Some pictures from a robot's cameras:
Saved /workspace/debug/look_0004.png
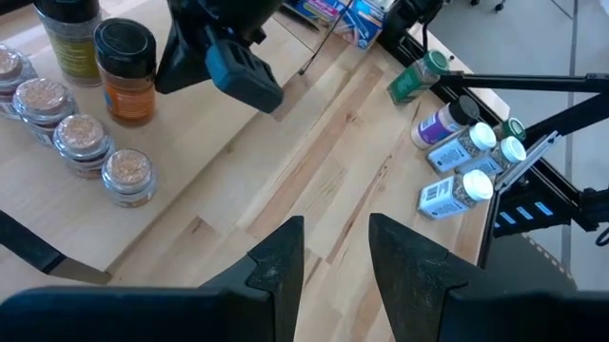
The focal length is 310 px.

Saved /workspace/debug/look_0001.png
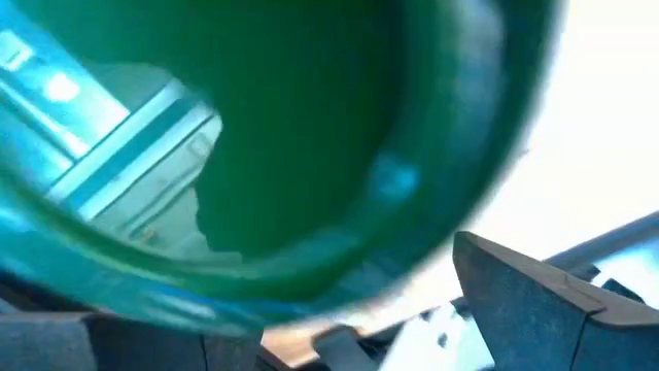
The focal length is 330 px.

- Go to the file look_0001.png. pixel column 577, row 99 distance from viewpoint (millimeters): 130
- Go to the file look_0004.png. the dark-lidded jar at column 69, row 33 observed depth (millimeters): 257
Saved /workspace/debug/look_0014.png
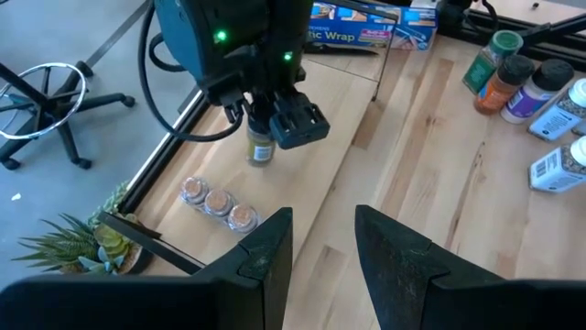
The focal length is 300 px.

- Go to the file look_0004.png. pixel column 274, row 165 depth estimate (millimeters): 428
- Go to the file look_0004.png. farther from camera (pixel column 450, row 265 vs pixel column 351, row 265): pixel column 351, row 265
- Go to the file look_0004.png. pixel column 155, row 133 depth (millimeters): 329
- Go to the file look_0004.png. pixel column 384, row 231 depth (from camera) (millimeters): 87
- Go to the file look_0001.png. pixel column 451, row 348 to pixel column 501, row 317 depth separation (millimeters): 101
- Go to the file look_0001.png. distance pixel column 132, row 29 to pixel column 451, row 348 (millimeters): 207
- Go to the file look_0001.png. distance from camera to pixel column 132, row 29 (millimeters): 115
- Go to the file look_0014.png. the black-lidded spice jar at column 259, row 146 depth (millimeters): 401
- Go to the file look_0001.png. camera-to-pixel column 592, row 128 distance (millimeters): 135
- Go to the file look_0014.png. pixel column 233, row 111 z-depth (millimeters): 302
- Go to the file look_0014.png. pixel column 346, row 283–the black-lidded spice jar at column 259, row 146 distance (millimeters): 239
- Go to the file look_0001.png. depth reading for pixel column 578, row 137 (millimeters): 138
